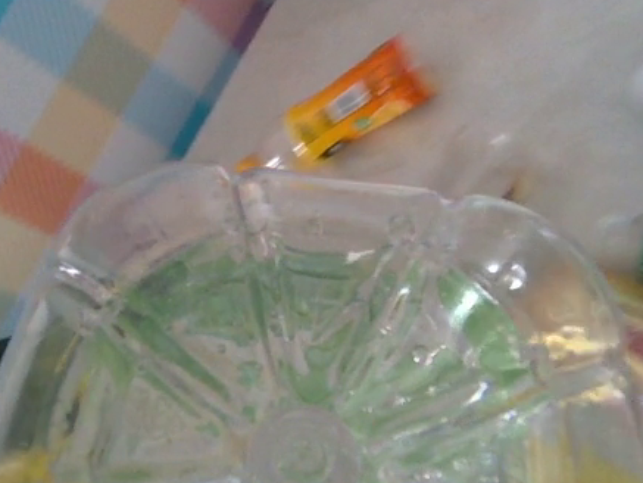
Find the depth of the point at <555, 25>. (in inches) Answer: Roughly 19.1 inches.
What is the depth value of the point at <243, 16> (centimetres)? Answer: Around 81.0 centimetres.
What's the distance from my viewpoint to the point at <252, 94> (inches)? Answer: Somewhere near 27.5 inches.
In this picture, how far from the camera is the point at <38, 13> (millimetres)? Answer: I'd say 623 millimetres.
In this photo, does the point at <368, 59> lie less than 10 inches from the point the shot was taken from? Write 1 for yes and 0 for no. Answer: 0
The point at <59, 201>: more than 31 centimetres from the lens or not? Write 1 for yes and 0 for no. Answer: 1
